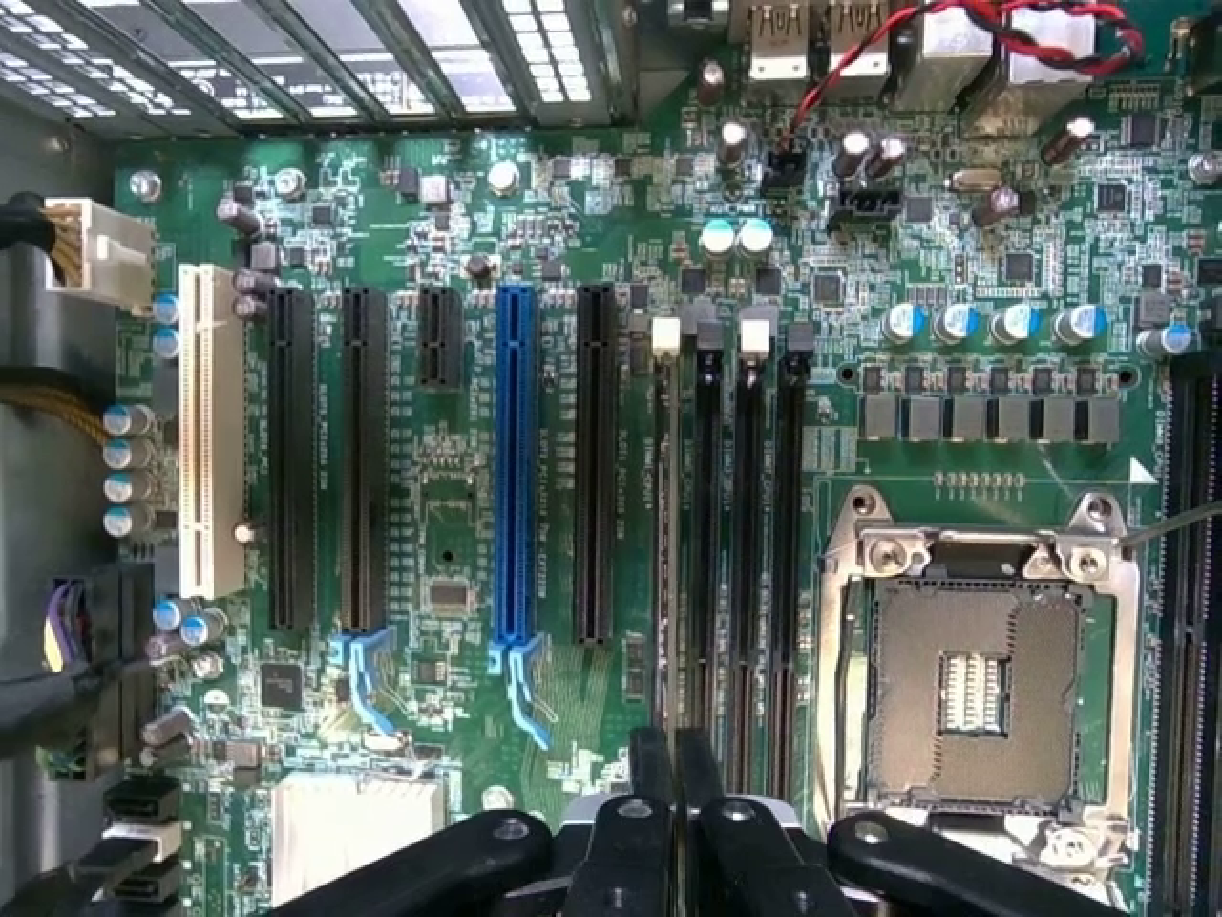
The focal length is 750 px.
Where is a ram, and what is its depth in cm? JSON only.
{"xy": [661, 533], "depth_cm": 19.2}
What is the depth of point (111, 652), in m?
0.194
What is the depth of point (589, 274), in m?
0.195
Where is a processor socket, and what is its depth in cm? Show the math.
Location: (974, 671)
Edge pixels: (812, 690), (1135, 697)
Size in the image = sqrt((1135 - 812)^2 + (697 - 690)^2) = 323 px
Actual size ≈ 7.9 cm
Distance = focal length * actual size / size in the image = 750 * 7.9 / 323 = 18.3 cm
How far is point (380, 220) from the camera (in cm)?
20.0
